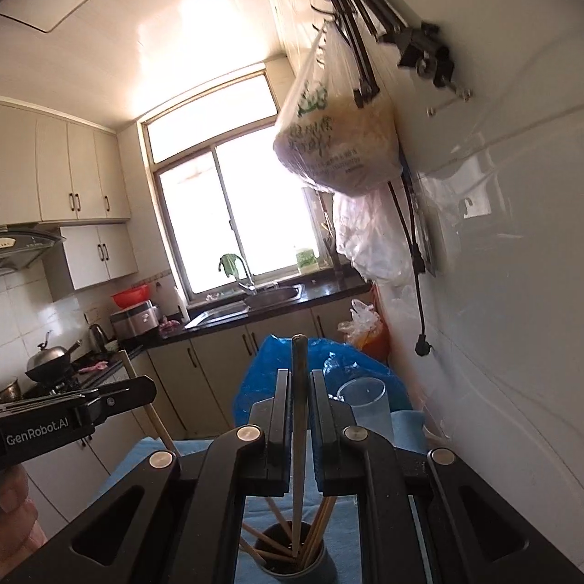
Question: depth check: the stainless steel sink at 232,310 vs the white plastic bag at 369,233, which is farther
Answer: the stainless steel sink

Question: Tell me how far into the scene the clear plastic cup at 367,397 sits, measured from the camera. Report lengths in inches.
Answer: 16.9 inches

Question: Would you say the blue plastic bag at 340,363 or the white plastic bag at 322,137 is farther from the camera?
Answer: the blue plastic bag

